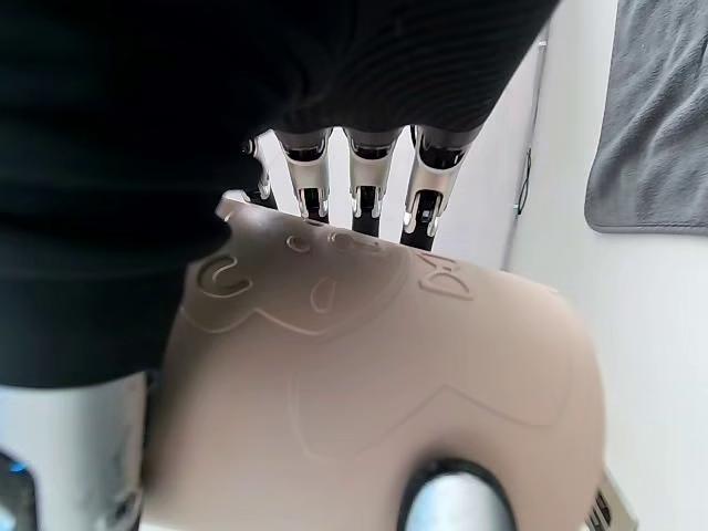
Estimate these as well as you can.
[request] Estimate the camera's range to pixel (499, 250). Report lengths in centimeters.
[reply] 72.2 cm
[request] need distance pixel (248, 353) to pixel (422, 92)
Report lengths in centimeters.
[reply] 6.8 cm
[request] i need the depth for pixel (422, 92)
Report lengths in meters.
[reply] 0.071 m
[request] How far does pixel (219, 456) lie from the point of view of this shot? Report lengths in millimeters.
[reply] 72 mm
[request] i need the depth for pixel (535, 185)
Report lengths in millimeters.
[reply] 593 mm
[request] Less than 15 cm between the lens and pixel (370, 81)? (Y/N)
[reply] Y
